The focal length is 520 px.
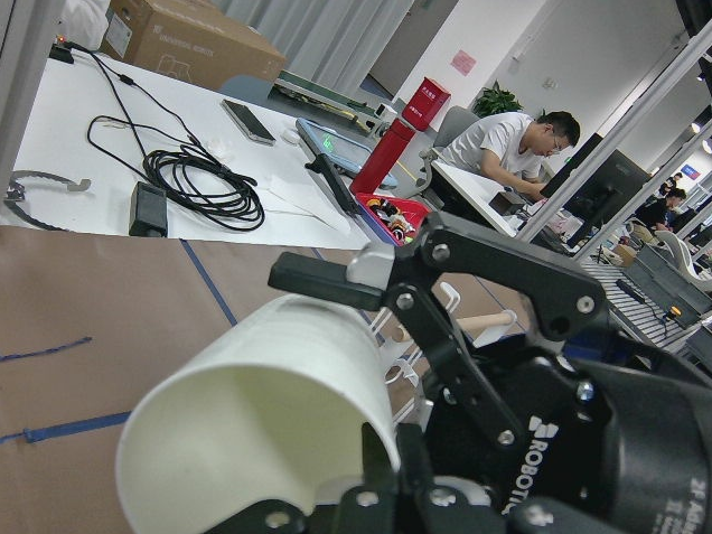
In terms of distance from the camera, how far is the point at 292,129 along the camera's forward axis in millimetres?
1454

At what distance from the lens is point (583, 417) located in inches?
6.80

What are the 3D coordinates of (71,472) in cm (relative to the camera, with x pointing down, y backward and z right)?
(15.2, -38.3, -21.0)

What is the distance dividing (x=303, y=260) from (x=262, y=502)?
0.087 m

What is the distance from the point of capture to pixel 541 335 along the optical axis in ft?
0.578

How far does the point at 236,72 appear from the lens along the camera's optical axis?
2.989 meters

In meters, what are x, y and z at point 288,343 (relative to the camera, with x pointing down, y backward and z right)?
(0.023, -0.156, -0.020)

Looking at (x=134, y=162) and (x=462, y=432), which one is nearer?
(x=462, y=432)

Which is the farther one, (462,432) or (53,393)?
(53,393)

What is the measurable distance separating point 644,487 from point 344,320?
0.356 feet

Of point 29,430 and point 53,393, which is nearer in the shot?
point 29,430

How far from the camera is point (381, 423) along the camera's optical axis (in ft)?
0.445

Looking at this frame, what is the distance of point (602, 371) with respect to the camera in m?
0.180

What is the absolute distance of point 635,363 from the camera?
0.716 feet

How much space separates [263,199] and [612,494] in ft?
3.140

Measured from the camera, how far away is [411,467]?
13.0cm

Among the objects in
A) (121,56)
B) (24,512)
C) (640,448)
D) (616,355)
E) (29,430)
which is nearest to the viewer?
(640,448)

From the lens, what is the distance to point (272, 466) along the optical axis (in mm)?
204

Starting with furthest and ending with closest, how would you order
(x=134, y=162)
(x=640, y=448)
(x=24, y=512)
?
(x=134, y=162) → (x=24, y=512) → (x=640, y=448)

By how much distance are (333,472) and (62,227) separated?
0.609 m

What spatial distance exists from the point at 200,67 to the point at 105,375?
2708 millimetres

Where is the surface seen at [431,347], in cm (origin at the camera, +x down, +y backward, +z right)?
(2.6, -16.9, 2.5)

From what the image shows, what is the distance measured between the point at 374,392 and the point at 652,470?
0.282 ft
